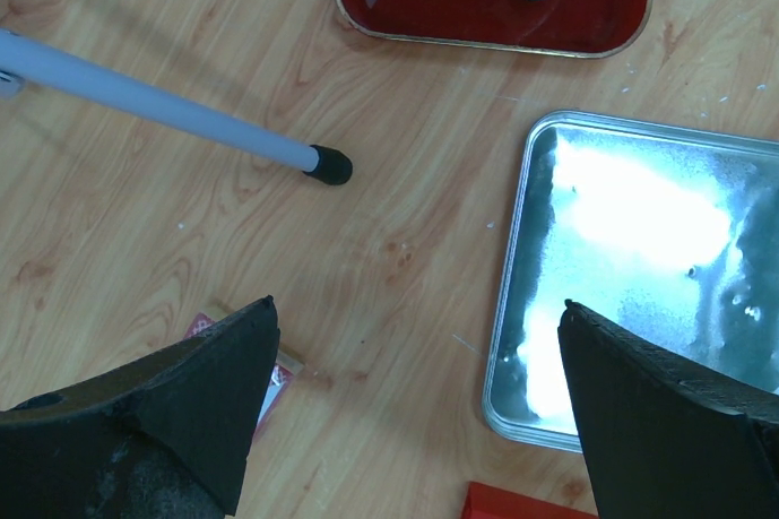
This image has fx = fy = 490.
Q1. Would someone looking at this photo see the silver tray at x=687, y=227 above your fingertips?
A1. Yes.

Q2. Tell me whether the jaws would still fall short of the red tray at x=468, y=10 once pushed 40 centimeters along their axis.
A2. no

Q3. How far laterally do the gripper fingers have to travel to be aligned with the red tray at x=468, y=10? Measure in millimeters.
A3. 27 millimeters right, roughly.

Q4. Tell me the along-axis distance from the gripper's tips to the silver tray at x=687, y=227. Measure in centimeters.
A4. Something like 10.3 centimeters.

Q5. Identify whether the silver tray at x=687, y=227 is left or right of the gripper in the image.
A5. Right!

